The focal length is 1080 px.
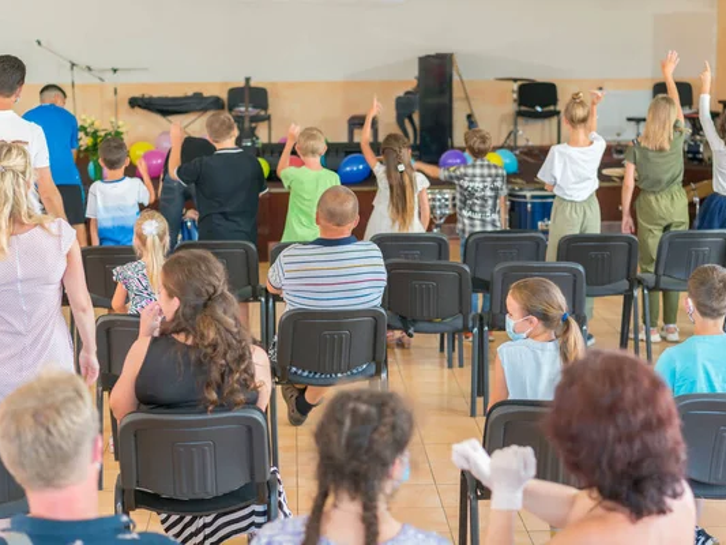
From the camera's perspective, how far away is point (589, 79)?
1358cm

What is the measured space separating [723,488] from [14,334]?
2319 mm

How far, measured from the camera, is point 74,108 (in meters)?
13.1

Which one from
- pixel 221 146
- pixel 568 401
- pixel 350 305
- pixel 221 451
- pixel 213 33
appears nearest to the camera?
pixel 568 401

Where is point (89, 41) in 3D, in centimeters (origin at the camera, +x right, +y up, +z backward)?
(-329, 278, -1298)

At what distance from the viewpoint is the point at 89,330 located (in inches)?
144

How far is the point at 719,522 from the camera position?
4.13 metres

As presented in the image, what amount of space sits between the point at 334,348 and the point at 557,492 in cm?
234

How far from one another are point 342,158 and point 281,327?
715 centimetres

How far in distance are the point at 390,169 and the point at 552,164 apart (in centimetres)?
100

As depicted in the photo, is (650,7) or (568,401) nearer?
(568,401)

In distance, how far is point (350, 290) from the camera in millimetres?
4672

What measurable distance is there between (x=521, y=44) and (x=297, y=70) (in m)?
2.82

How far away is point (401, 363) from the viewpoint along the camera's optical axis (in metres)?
6.30

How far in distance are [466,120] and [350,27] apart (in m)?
1.84

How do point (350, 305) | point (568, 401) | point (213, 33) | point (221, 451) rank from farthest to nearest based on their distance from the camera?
point (213, 33)
point (350, 305)
point (221, 451)
point (568, 401)

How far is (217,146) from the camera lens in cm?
617

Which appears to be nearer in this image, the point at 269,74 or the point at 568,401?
the point at 568,401

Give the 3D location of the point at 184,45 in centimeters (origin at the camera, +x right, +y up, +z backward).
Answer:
(-217, 276, -1314)

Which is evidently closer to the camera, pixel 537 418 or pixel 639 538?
pixel 639 538

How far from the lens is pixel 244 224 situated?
6400mm

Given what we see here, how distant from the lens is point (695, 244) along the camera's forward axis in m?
5.77

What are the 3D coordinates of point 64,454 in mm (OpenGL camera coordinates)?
(-514, -313, -1860)
